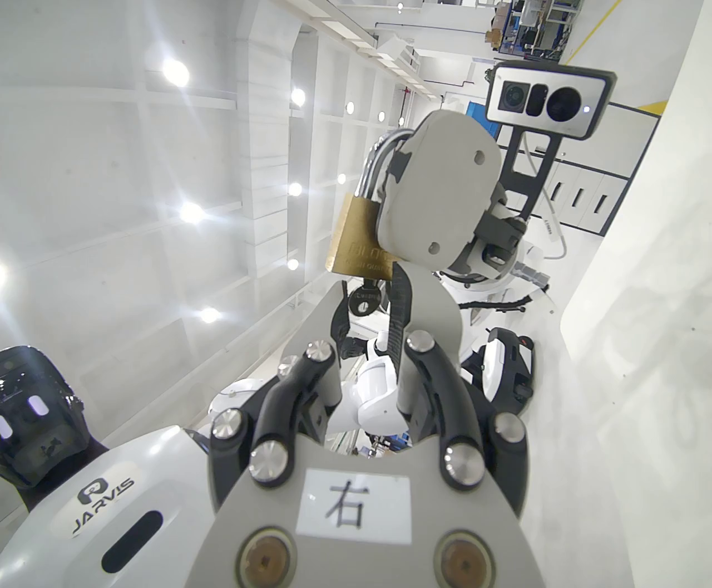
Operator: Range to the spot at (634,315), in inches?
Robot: Its depth is about 11.3 inches.
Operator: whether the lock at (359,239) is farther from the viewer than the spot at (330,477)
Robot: Yes
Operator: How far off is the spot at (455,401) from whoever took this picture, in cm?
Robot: It's roughly 7.4 centimeters from the lens.
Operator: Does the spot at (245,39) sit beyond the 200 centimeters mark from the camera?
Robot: Yes
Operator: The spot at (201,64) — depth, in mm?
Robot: It's 2614 millimeters away.
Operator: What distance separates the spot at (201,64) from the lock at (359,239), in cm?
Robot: I get 376.5 centimeters.
